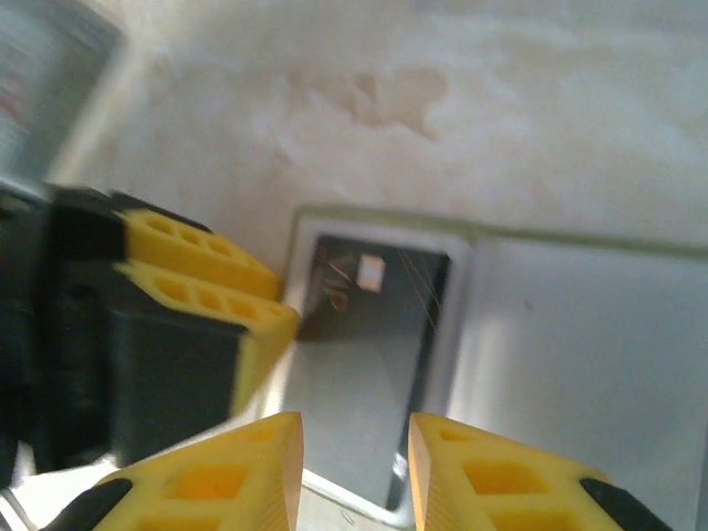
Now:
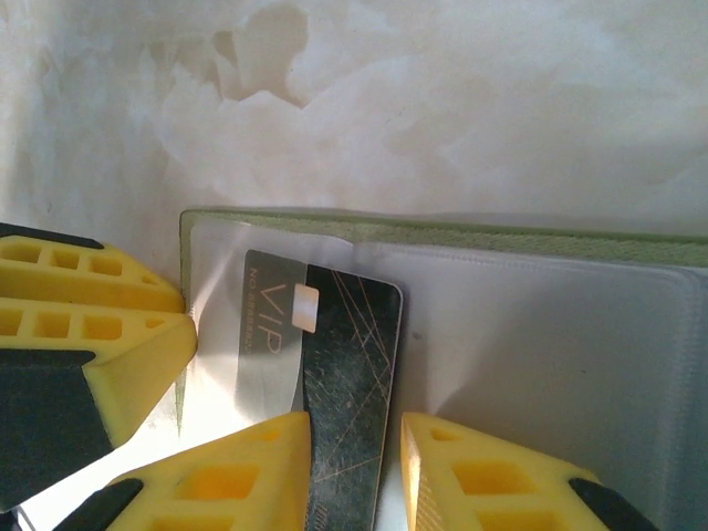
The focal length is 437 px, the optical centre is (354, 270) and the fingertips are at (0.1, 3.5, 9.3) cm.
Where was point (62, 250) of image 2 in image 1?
[187, 230]
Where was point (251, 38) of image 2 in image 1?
[393, 84]
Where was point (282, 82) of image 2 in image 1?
[419, 120]
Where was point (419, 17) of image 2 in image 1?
[543, 96]
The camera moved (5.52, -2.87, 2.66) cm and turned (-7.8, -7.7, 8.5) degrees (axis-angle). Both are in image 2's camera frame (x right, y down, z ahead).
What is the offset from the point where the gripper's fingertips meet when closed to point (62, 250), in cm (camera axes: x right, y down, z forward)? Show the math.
Same point in image 1: (187, 230)
Lens distortion: small
Corrected for the turn = (187, 230) rotated by (7.8, 7.7, -8.5) degrees = (241, 193)
Shift in x = 241 - 62 = 179 px
Pixels from centre = 241 - 354 = -113 px
Depth = (focal length * move right - pixels from centre * move ahead) / shift = (437 * 5.52 - (-113) * 2.66) / 179 = (2412.24 - (-300.58)) / 179 = 2712.82 / 179 = 15.2 cm
Right of the camera = (x - centre x) * depth / focal length = (62 - 354) * 15.2 / 437 = -10.2 cm
Down from the camera = (y - centre y) * depth / focal length = (250 - 270) * 15.2 / 437 = -0.7 cm
Offset = (right, down, depth) - fingertips = (-10.2, -0.7, 15.2) - (0.1, 3.5, 9.3) = (-10.3, -4.2, 5.9) cm
Would the fingertips close on that exact spot? no
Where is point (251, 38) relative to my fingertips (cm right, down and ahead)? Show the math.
Same point in image 1: (393, 84)
Lens distortion: small
Corrected for the turn = (393, 84) rotated by (7.8, 7.7, -8.5) degrees = (423, -4)
Shift in x = 423 - 251 = 172 px
Pixels from centre = 423 - 354 = 69 px
Depth = (focal length * move right - pixels from centre * move ahead) / shift = (437 * 5.52 - 69 * 2.66) / 172 = (2412.24 - 183.54) / 172 = 2228.7 / 172 = 13.0 cm
Right of the camera = (x - centre x) * depth / focal length = (251 - 354) * 13.0 / 437 = -3.1 cm
Down from the camera = (y - centre y) * depth / focal length = (38 - 270) * 13.0 / 437 = -6.9 cm
Offset = (right, down, depth) - fingertips = (-3.1, -6.9, 13.0) - (0.1, 3.5, 9.3) = (-3.2, -10.4, 3.7) cm
Would the fingertips close on that exact spot? no
